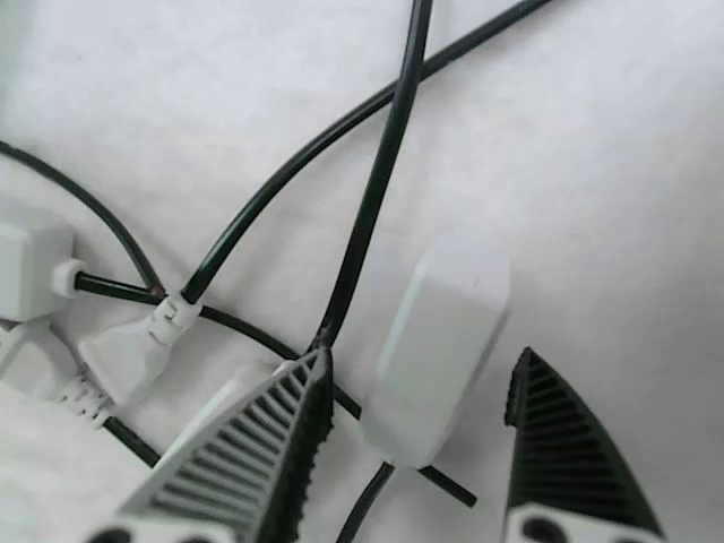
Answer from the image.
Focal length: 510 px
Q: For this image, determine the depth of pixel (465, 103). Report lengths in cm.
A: 11.3 cm.
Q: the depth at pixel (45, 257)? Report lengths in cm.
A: 13.7 cm.
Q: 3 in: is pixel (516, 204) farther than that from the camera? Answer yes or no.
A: Yes.
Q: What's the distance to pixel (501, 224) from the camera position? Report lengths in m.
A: 0.119 m.
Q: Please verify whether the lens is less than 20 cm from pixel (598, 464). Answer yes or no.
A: Yes.
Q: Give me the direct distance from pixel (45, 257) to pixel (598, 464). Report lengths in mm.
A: 137 mm.
